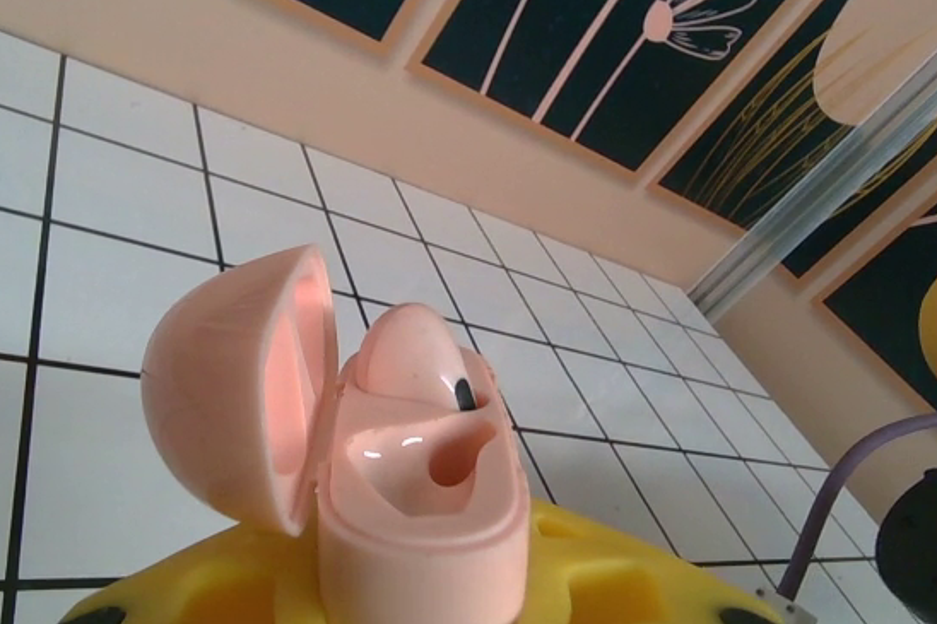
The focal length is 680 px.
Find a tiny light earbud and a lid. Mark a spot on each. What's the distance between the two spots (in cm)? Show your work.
Tiny light earbud: pixel (411, 358), depth ≈ 8.5 cm
Lid: pixel (240, 361), depth ≈ 7.0 cm
Offset across the image ≈ 1.8 cm
Depth offset = 8.5 − 7.0 = 1.5 cm
Distance = √(offset across the image² + depth offset²) = √(1.8² + 1.5²) = 2.3 cm
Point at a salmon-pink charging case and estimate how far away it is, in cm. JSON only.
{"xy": [395, 443], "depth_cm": 7.8}
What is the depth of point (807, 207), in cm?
86.2
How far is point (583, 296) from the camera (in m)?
0.711
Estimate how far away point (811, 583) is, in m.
0.523
